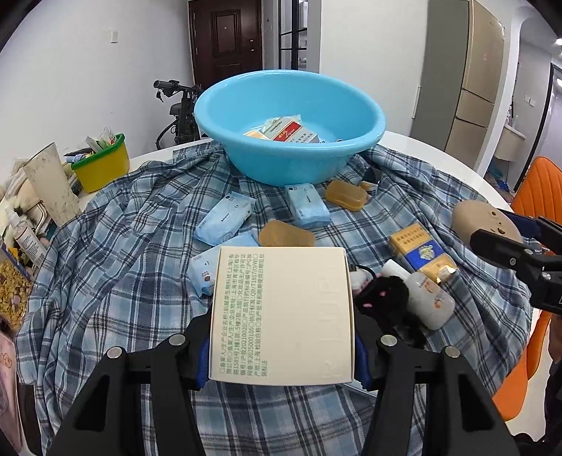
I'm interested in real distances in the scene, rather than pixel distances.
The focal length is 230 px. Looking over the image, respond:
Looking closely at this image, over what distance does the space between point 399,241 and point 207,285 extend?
0.224 m

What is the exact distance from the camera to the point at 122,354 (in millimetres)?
59

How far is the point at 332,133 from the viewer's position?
431mm

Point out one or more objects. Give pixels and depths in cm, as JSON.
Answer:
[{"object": "basin", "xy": [289, 127], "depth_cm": 36.5}, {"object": "cream box", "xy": [284, 313], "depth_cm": 8.3}]

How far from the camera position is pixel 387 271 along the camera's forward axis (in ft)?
0.702

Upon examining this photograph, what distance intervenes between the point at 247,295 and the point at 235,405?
0.127 meters

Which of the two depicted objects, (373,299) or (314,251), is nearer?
(314,251)

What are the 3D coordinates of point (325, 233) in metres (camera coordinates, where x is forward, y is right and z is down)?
(0.288, 0.057, 0.007)

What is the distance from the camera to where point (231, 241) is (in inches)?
9.73

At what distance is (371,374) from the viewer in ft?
0.200

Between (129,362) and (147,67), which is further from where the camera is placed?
(147,67)

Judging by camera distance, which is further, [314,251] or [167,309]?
[167,309]

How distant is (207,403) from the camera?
0.143 meters

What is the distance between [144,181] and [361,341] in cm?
40.6

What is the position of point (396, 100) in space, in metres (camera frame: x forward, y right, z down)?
(1.514, 0.973, -1.090)

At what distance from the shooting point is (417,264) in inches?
8.77

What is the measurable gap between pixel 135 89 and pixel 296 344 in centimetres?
171.3

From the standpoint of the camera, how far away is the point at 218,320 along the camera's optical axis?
0.272 ft
